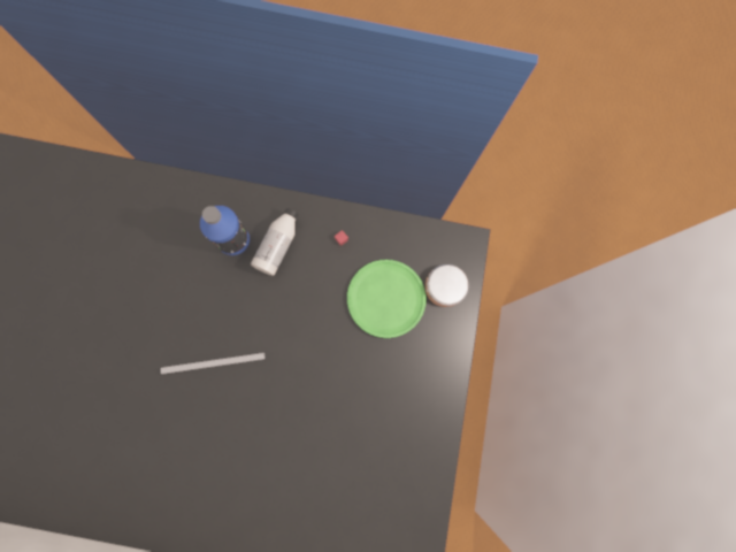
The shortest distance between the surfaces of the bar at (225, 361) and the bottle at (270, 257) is 15.8 cm.
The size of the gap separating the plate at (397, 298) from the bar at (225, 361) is 19.1 cm.
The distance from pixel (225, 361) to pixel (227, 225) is 27.1 cm.
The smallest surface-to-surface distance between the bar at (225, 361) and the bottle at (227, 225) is 21.2 cm.
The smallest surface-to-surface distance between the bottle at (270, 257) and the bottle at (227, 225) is 3.3 cm.
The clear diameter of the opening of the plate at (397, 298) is 15.2 cm.
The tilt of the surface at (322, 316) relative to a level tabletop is 0 degrees.
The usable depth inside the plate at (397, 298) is 1.0 cm.
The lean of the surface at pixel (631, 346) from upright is 0 degrees.
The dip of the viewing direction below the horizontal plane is 78 degrees.
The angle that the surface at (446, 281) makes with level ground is 0 degrees.
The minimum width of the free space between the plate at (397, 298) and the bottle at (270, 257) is 14.9 cm.
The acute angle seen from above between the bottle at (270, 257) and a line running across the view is 66 degrees.
